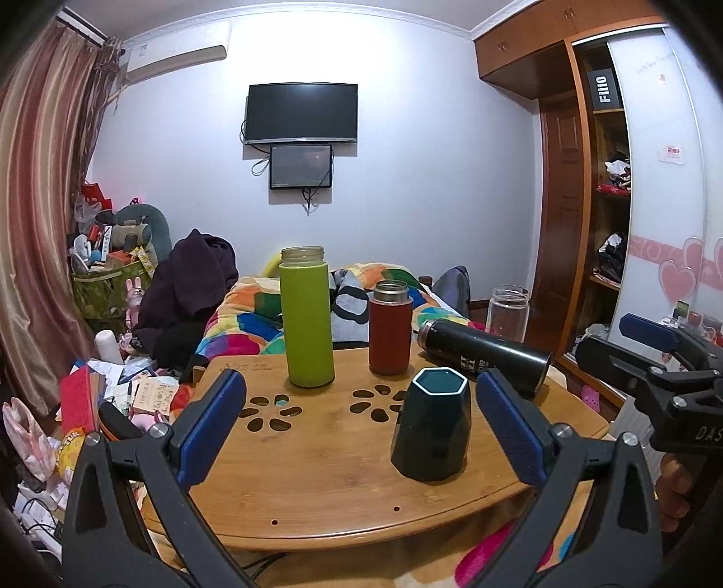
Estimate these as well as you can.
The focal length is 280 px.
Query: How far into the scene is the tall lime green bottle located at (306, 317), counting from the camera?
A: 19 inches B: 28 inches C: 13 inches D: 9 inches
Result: C
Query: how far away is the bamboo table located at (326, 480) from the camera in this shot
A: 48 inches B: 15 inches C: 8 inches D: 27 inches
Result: C
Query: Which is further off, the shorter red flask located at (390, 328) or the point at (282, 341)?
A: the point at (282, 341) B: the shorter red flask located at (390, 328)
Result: A
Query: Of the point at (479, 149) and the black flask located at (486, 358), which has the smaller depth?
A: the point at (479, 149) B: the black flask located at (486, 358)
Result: B
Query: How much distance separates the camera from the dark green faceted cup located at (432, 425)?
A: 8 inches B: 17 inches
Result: A
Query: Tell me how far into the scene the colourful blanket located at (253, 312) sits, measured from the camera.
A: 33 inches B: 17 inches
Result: A
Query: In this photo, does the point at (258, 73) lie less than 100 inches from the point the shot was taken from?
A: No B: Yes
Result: B
